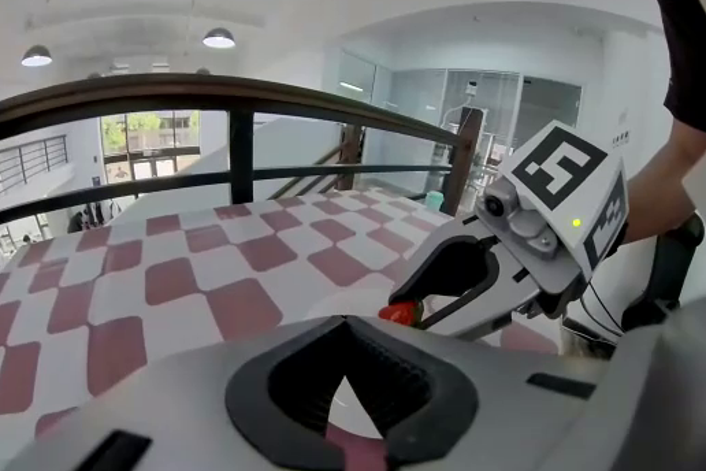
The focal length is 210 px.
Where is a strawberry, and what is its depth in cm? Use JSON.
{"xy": [398, 312], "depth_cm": 15.1}
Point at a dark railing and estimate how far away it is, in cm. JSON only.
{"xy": [179, 96], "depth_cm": 32.1}
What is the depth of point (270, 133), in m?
1.868
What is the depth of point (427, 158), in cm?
364.1
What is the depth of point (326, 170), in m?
0.703
